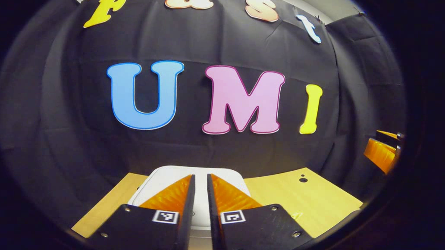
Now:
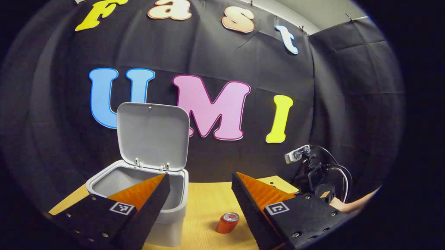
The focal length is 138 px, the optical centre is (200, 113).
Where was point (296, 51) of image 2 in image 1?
[319, 40]
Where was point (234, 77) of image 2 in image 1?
[268, 67]
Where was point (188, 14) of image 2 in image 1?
[210, 3]
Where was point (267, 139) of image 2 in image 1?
[301, 130]
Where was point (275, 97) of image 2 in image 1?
[307, 87]
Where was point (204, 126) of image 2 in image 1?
[241, 120]
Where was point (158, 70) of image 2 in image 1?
[187, 62]
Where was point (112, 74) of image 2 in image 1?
[134, 69]
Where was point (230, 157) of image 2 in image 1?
[267, 151]
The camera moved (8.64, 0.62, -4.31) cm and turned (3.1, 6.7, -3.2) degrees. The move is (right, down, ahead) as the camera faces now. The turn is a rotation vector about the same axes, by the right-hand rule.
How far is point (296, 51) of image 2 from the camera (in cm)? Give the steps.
In image 1: (319, 40)
Lens distortion: too large to triangulate
Estimated depth: about 64.9 cm
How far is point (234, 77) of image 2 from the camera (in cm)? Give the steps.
In image 1: (268, 67)
Lens distortion: too large to triangulate
Estimated depth: about 61.6 cm
